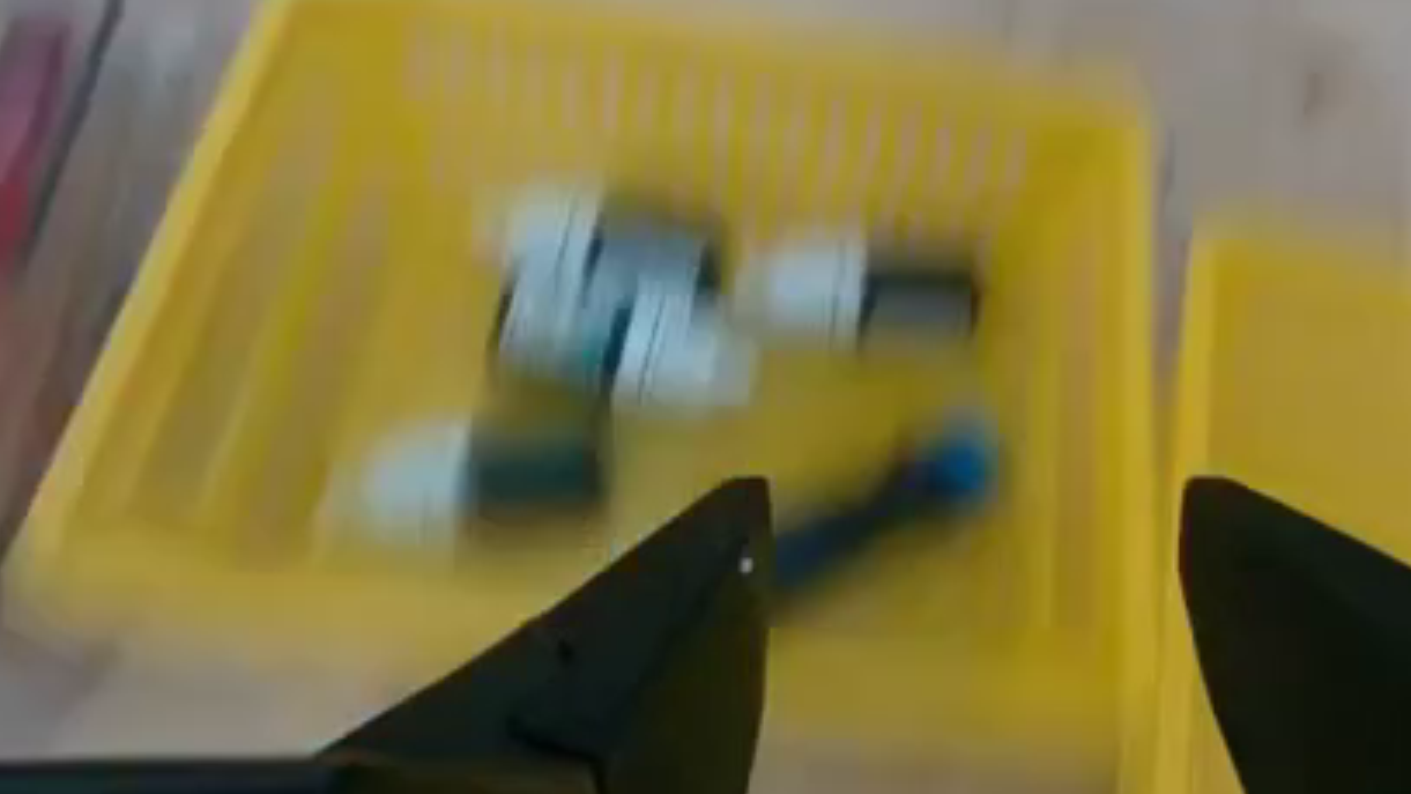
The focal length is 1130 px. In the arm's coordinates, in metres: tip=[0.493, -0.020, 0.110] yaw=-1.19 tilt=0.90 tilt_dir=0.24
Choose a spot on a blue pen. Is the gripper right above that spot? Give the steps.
Blue pen: at (889, 494)
Where the gripper would land: (822, 731)
Error right in the image: about 0.009 m
Error up in the image: about 0.038 m
Image right, in the arm's axes = (cos(yaw), sin(yaw)) = (cos(-1.19), sin(-1.19)) = (0.372, -0.928)
Image up, in the arm's axes = (-sin(yaw), cos(yaw)) = (0.928, 0.372)
Move = error right * image right + error up * image up = 0.009 * (0.372, -0.928) + 0.038 * (0.928, 0.372) = (0.039, 0.006) m
Target = tip + move = (0.493, -0.020) + (0.039, 0.006) = (0.532, -0.014) m
Distance to move = sqrt(0.039^2 + 0.006^2) = 0.039 m
Lined up (within 0.02 m)? 0.039 >= 0.02, so no
